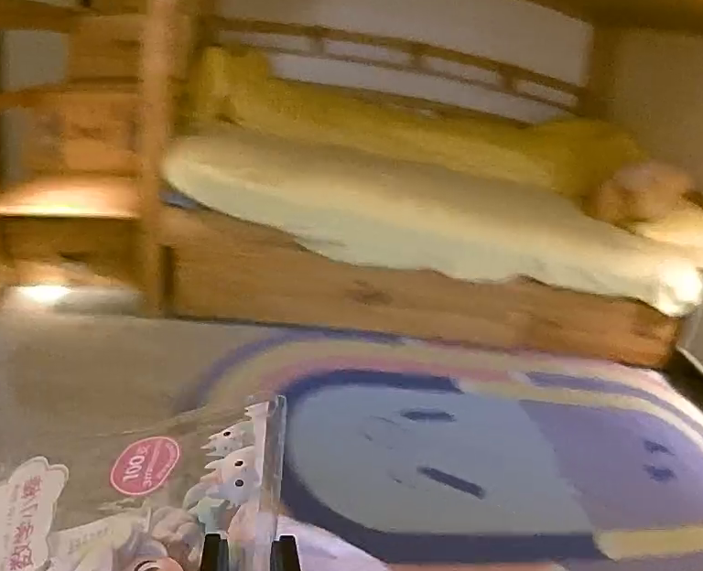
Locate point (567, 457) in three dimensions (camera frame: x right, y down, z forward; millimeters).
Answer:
(464, 330, 1083)

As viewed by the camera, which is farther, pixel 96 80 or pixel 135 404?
pixel 96 80

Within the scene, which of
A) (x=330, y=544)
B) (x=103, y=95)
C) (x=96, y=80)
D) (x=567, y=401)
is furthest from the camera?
(x=96, y=80)

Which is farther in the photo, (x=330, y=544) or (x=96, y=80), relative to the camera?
(x=96, y=80)

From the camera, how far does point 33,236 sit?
1.341 meters

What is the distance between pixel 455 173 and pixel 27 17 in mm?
1432

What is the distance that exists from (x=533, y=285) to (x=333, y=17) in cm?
166.5

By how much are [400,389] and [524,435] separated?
0.288 m

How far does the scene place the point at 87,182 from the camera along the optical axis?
1.412 metres

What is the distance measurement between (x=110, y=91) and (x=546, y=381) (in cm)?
141.1

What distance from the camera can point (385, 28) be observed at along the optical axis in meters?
2.462

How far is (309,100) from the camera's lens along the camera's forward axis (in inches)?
86.93

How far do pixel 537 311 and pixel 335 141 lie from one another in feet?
3.287

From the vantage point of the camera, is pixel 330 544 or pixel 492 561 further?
pixel 492 561

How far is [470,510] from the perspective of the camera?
35.05 inches

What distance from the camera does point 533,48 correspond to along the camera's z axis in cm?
257.8

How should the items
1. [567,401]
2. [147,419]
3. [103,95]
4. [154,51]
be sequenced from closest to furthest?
[147,419] → [154,51] → [567,401] → [103,95]

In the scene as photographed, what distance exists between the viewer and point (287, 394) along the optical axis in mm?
1107

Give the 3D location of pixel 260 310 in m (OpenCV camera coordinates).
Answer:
(-0.218, 0.060, 1.346)

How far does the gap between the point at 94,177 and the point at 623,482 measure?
1.520 metres

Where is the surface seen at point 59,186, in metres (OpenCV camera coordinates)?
(-0.765, -0.304, 1.377)

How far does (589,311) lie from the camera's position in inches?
57.87

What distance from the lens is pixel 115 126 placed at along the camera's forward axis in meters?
1.474
